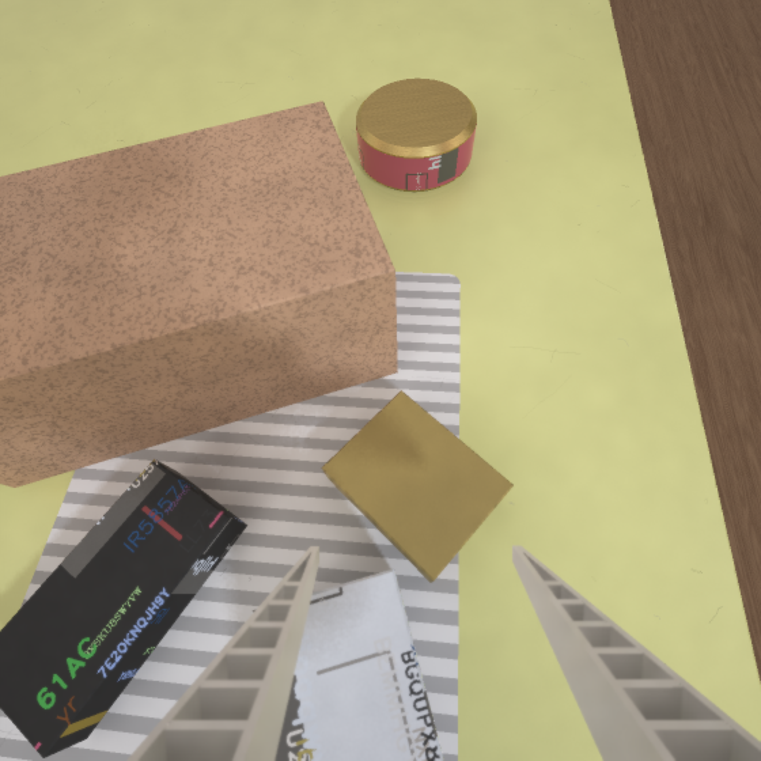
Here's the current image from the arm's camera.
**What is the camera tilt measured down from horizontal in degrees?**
Approximately 63°.

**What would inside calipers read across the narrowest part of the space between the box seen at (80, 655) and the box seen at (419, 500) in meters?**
Approximately 0.045 m.

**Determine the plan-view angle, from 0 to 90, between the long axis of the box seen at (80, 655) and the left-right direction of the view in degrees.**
Approximately 56°.

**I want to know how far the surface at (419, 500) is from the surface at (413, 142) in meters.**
Approximately 0.231 m.

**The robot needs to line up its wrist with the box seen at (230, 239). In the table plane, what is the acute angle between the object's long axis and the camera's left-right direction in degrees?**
Approximately 17°.

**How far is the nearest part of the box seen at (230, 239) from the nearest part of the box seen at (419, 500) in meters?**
Approximately 0.021 m.

